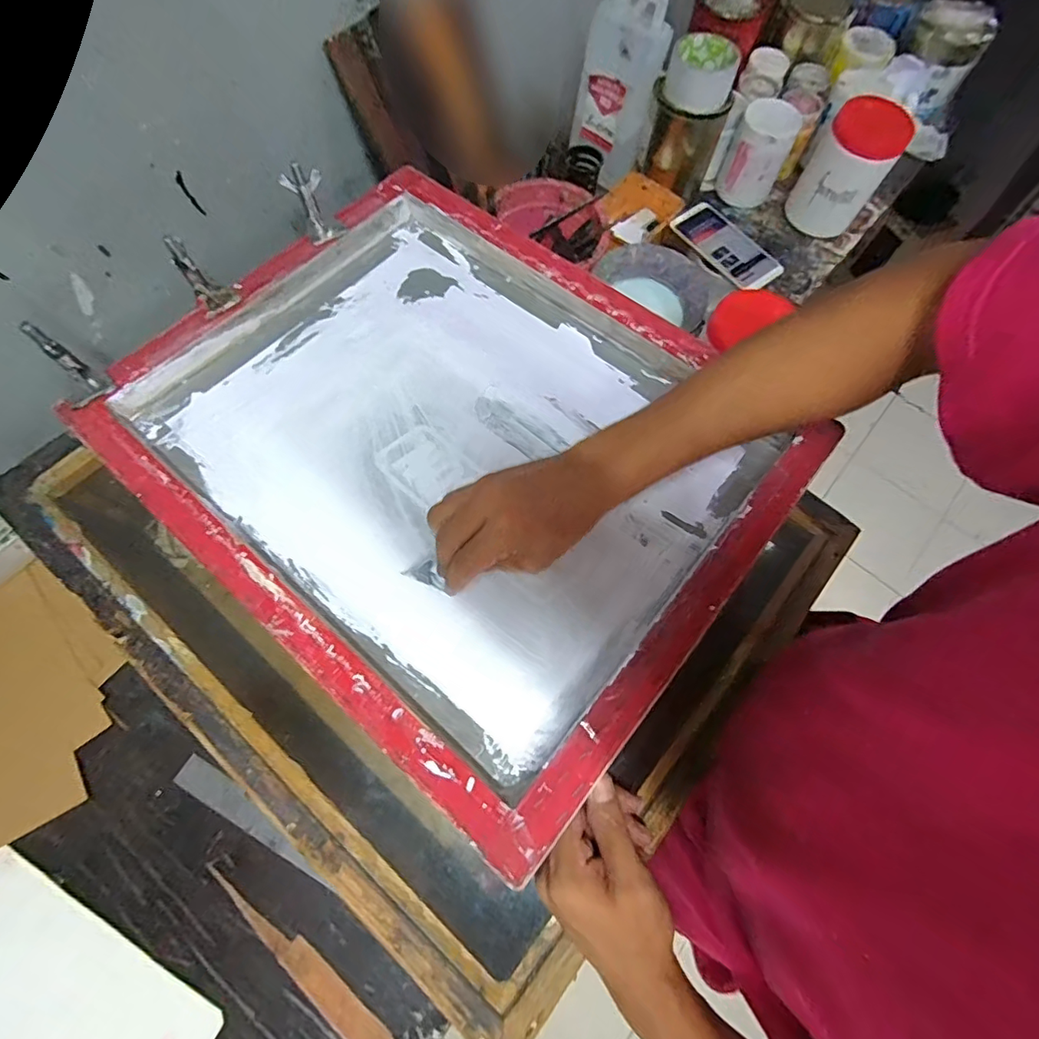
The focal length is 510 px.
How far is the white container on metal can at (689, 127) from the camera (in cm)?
71.7
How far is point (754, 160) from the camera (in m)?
0.72
